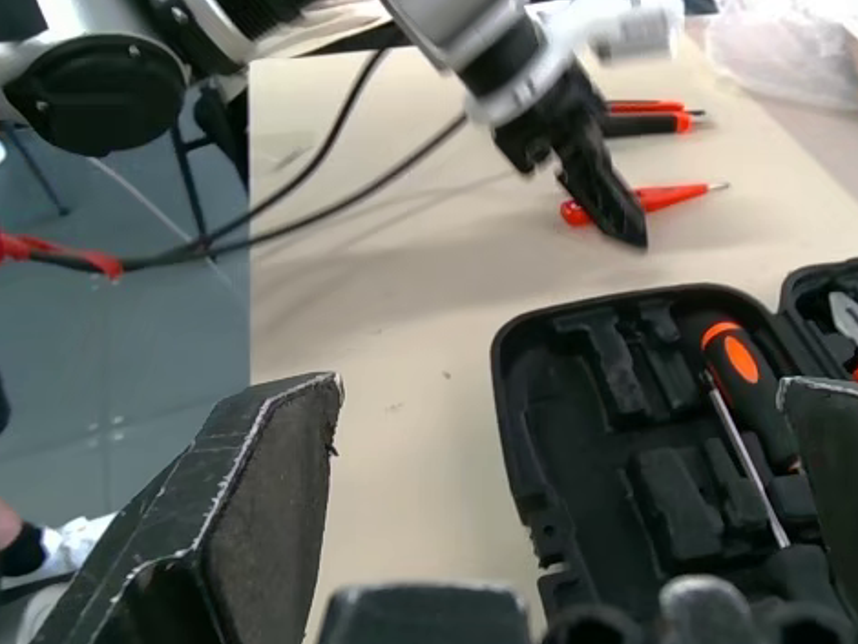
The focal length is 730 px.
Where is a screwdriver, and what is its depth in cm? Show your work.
Position in the image: (745, 378)
Edge pixels: (729, 401), (775, 372)
Size in pixels = √((775 − 729)² + (401 − 372)²) = 54 px
True size ≈ 2.6 cm
Depth = focal length × true size ÷ size in pixels = 730 × 2.6 ÷ 54 = 35.1 cm
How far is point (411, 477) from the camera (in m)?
0.322
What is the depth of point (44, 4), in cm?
28.3
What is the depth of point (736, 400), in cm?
32.4
